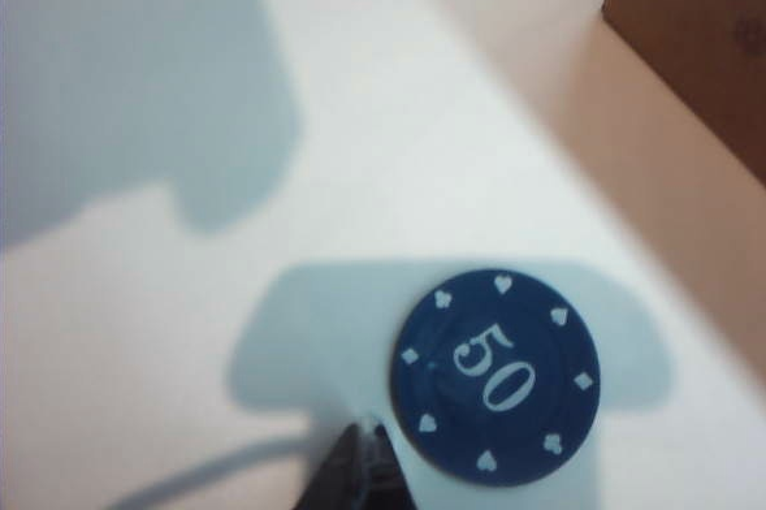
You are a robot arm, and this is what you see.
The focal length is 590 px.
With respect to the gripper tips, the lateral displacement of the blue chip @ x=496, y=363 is 2.3 cm to the right.
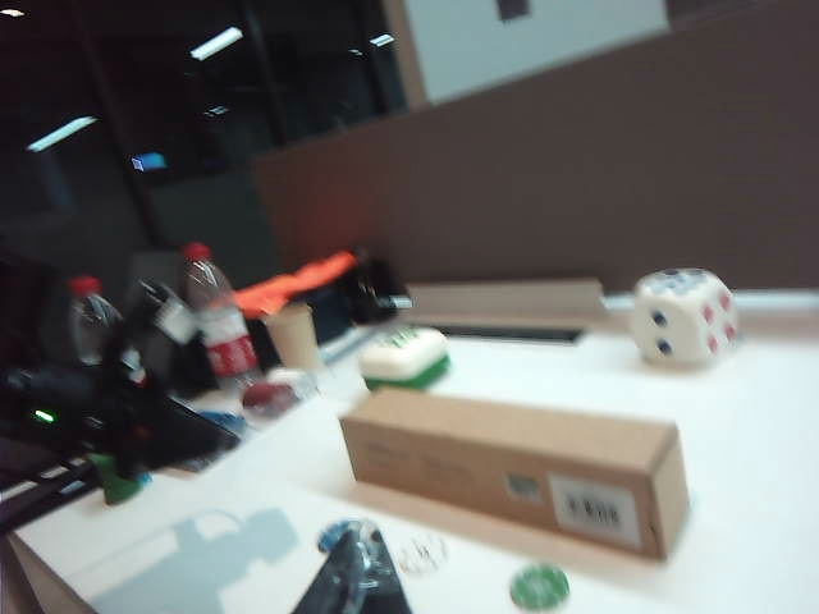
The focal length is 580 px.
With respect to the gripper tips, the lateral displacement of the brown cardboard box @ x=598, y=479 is 12.5 cm to the right.
